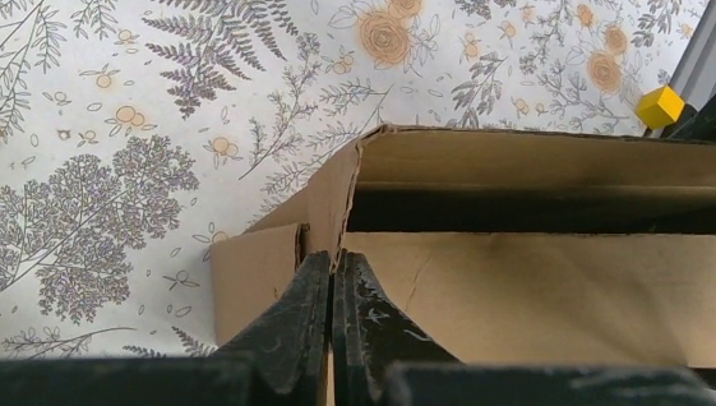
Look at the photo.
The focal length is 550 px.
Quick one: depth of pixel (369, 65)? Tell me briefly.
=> The camera is separated from pixel (369, 65) by 40.5 centimeters.
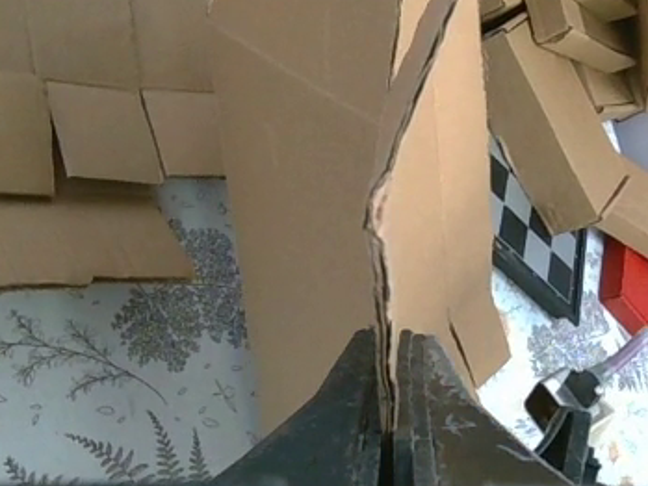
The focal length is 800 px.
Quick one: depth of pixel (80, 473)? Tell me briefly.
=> The camera is separated from pixel (80, 473) by 38.3 centimeters.
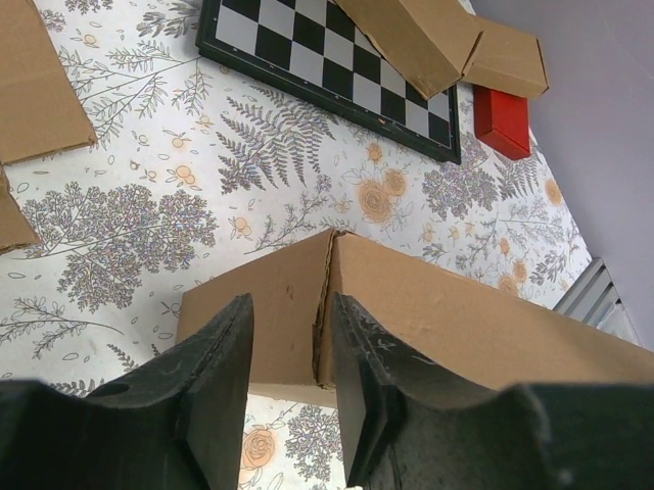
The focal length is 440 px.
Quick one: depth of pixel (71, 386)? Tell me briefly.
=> The camera is separated from pixel (71, 386) by 25.6 centimeters.
